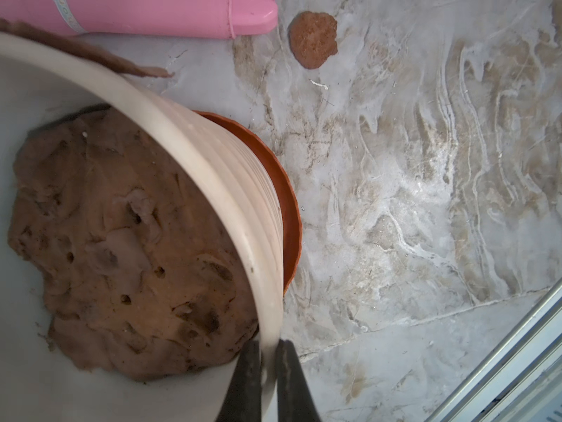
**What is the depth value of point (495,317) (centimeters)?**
around 26.8 cm

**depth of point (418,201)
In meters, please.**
around 0.244 m

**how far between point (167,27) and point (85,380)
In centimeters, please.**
around 25.3 cm

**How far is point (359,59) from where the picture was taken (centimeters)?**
around 22.0 cm

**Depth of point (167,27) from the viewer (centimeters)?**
around 19.4 cm

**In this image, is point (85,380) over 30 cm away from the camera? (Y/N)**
N

